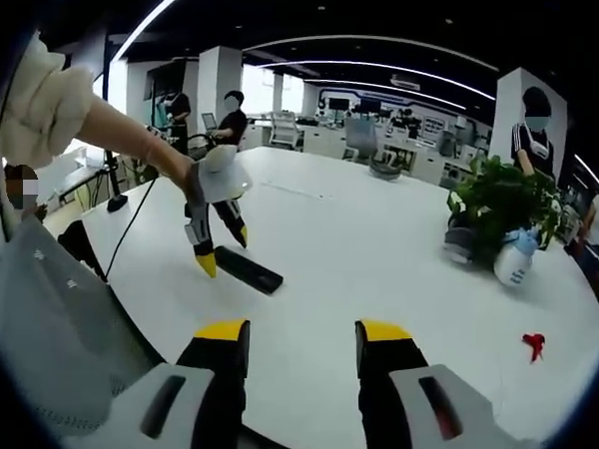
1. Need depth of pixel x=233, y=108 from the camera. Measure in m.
2.214 m
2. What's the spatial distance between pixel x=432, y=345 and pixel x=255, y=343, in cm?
25.7 cm
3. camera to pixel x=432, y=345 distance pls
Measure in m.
0.225 m
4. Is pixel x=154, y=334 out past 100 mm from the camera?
yes
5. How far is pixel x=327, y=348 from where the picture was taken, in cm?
23.8 cm
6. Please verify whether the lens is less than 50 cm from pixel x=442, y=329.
yes
